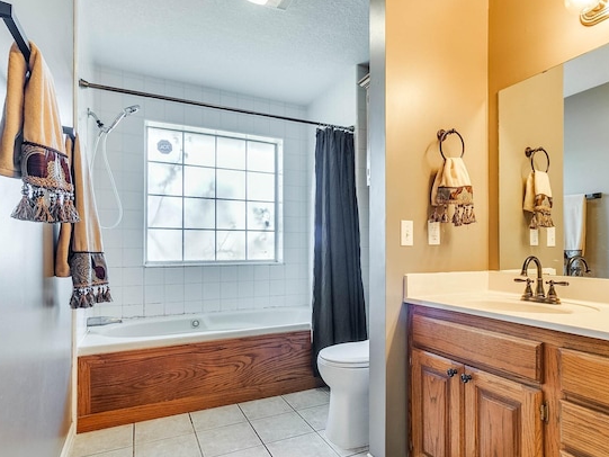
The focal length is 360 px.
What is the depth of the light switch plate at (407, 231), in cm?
167.4
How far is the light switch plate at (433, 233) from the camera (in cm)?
174.6
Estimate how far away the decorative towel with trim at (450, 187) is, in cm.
167.8
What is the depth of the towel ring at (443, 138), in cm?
175.7
